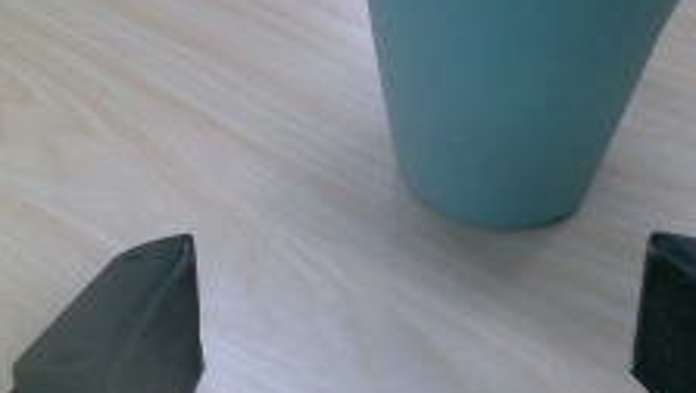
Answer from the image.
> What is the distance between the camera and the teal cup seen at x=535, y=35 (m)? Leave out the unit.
0.151
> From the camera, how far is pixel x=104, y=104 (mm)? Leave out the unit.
275
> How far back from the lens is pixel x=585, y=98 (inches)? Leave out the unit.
6.6
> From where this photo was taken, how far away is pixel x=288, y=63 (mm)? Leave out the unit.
283
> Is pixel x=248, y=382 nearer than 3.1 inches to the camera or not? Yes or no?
No
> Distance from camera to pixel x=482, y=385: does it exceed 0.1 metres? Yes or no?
Yes
